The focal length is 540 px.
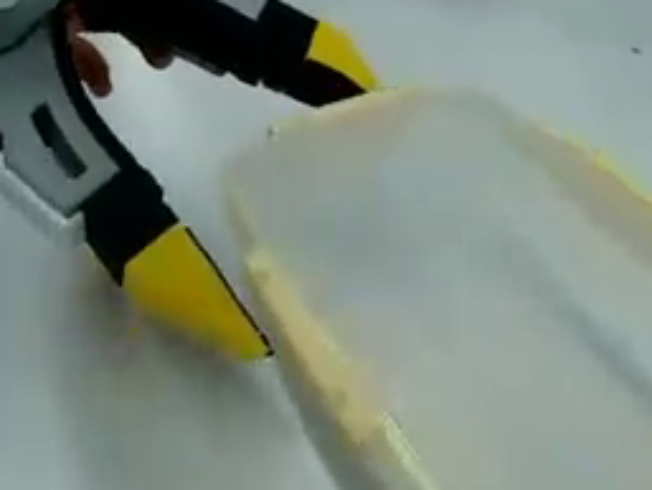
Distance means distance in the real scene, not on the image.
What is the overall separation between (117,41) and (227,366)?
461 mm

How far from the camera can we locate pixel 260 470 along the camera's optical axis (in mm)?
173

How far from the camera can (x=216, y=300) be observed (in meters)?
0.151

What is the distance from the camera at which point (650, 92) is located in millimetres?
344

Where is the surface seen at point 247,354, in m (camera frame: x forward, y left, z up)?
(0.158, 0.025, -0.031)

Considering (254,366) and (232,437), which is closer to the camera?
(232,437)

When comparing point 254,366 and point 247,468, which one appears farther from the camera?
point 254,366

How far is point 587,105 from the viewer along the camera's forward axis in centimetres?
32.9

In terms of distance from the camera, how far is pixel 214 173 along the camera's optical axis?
306 millimetres

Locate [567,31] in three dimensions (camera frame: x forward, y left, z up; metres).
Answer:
(0.440, -0.209, 0.207)

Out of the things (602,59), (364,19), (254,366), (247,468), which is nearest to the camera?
(247,468)

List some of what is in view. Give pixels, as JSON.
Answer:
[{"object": "container", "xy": [518, 351]}]

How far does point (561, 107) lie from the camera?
12.93 inches

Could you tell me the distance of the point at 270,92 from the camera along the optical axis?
375 millimetres

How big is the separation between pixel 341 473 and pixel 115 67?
0.440m

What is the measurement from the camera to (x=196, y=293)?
0.149 metres

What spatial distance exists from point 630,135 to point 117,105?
379 millimetres
